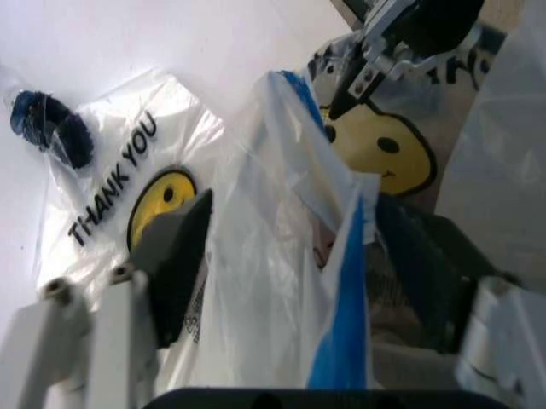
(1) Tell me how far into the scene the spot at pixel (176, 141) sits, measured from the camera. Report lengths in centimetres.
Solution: The depth is 44.2 centimetres.
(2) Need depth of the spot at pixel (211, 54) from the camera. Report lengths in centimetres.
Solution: Somewhere near 50.2 centimetres.
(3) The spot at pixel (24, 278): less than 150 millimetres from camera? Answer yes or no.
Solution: No
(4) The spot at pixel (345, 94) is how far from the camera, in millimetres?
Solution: Roughly 205 millimetres.
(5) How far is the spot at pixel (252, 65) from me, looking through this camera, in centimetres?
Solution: I'd estimate 53.5 centimetres.
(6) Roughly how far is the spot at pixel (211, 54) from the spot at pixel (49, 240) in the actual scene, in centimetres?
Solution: That's roughly 33.4 centimetres.
